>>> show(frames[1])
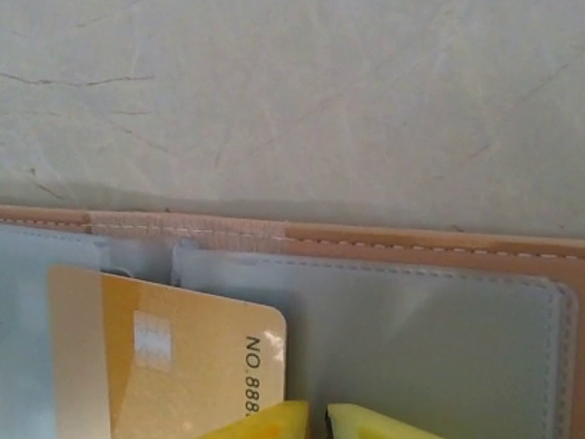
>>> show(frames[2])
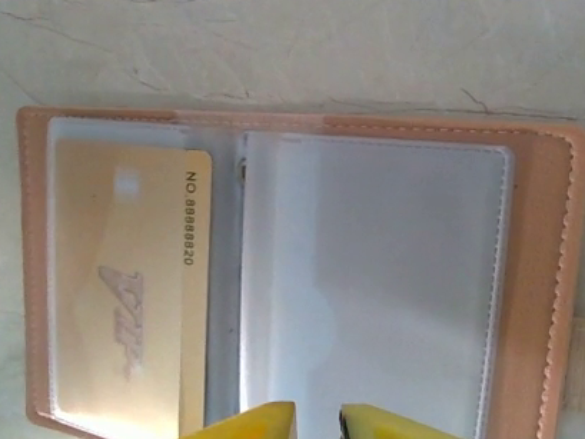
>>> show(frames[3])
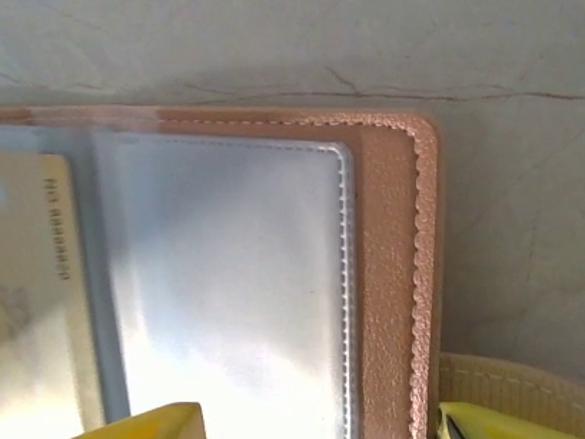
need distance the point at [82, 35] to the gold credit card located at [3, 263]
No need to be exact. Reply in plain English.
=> The gold credit card located at [3, 263] lies at a distance from the point at [82, 35] of about 6 cm.
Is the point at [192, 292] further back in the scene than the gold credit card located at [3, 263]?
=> no
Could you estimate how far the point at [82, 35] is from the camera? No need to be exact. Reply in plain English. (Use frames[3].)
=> The point at [82, 35] appears at a camera distance of 13 cm.
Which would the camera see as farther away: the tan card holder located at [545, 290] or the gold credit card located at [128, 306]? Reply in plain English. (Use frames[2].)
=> Of the tan card holder located at [545, 290] and the gold credit card located at [128, 306], the more remote from the camera is the gold credit card.
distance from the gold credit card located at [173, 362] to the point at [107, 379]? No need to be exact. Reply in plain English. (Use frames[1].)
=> The 3D distance between the gold credit card located at [173, 362] and the point at [107, 379] comes to 2 cm.
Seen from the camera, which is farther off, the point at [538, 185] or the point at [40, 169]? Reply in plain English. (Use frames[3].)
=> Seen from the camera, of the point at [538, 185] and the point at [40, 169] the further one is the point at [40, 169].
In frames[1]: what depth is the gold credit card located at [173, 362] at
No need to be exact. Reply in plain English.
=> The distance between the camera and the gold credit card located at [173, 362] comes out to 11 cm.
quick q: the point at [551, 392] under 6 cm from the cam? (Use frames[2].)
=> no
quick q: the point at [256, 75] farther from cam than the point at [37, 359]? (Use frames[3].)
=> no
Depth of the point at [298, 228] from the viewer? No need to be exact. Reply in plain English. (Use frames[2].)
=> The distance between the lens and the point at [298, 228] is 15 cm.
